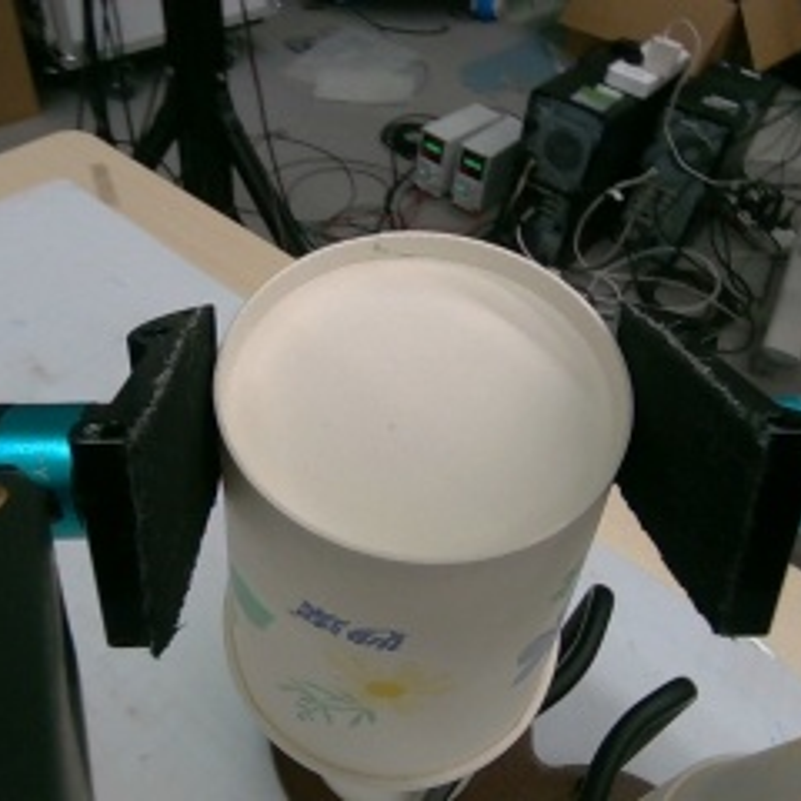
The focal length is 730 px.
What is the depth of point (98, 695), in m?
0.300
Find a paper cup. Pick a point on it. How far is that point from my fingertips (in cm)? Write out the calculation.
Where the fingertips would meet: pixel (413, 442), depth ≈ 11.2 cm
Paper cup: pixel (422, 395), depth ≈ 9.6 cm
Ahead = object depth - fingertip depth = 9.6 - 11.2 = -1.6 cm
Right of the fingertips ≈ 0.0 cm
Down from the fingertips ≈ -0.7 cm
Distance = √(ahead² + right² + down²) = √((-1.6)² + 0.0² + (-0.7)²) = 1.7 cm
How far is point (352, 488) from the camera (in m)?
0.088
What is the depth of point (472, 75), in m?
2.288
